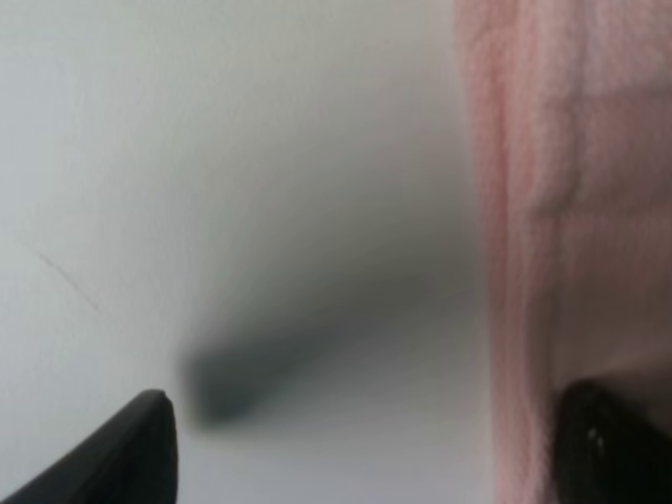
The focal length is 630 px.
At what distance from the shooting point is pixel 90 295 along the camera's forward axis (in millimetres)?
118

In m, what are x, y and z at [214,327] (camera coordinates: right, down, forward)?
(-0.024, 0.013, 0.120)

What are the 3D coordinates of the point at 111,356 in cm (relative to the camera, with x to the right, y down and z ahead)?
(-4.5, 2.0, 12.4)

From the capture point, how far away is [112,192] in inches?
4.26

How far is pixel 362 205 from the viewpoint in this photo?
10.6 centimetres

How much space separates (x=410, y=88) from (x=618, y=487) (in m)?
0.069

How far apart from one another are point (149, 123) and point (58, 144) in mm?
16

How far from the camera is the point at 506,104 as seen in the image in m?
0.099

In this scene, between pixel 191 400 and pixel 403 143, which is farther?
pixel 191 400

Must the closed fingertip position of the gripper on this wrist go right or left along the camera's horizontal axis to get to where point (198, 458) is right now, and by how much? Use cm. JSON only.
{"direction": "left", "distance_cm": 3.3}

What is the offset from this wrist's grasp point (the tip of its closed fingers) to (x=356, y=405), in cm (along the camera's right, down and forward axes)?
(-0.1, -0.1, 0.2)

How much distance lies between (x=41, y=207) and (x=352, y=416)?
69 mm

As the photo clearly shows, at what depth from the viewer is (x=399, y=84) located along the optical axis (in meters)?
0.097

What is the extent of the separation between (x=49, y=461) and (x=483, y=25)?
0.125 metres

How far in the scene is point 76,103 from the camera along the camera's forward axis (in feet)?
0.332

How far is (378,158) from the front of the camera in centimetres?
10.3

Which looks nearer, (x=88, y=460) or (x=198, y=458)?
(x=88, y=460)

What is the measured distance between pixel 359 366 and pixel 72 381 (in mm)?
57

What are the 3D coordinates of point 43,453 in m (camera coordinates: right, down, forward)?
(-0.064, 0.042, 0.138)

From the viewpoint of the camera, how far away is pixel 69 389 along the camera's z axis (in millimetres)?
129

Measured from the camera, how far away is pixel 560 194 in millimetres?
101

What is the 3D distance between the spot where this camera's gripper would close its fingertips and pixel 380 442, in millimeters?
11

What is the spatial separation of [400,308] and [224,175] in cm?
3.9

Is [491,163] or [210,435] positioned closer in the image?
[491,163]
